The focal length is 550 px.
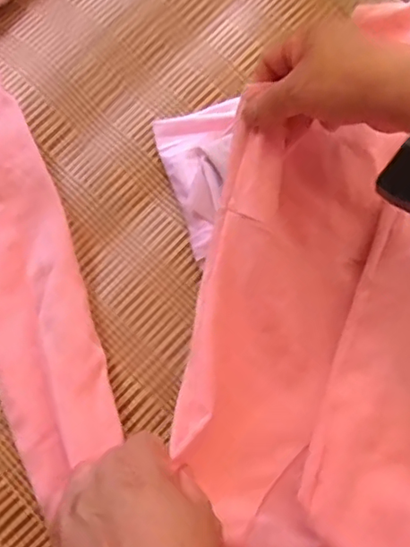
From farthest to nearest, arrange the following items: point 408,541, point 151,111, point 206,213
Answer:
point 151,111
point 206,213
point 408,541

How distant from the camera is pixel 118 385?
0.399 metres

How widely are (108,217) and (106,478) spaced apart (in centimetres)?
22.4

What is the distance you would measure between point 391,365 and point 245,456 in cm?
11.7

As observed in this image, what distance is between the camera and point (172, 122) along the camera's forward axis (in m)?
0.456

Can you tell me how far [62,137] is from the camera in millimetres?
460

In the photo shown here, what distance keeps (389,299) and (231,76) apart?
0.754 feet

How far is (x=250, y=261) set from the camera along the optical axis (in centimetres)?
38.1

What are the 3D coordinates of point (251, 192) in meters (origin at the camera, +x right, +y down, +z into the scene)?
(0.031, -0.054, 0.378)

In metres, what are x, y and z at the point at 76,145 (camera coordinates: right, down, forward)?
(-0.107, -0.106, 0.459)

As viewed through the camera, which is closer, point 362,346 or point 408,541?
point 408,541

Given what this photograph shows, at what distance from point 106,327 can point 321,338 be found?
0.159 metres

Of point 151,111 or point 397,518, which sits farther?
point 151,111

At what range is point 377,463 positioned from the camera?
349 mm

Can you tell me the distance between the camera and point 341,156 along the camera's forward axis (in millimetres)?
425

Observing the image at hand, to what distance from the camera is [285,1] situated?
509 millimetres

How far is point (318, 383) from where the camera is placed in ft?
1.275

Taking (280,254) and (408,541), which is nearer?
(408,541)

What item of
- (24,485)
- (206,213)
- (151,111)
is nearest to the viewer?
(24,485)

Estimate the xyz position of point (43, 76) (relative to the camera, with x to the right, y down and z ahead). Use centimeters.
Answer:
(-13.7, -16.6, 46.9)

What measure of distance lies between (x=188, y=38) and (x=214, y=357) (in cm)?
28.8

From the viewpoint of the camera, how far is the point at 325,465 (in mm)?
344

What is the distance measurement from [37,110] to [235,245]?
0.218 metres
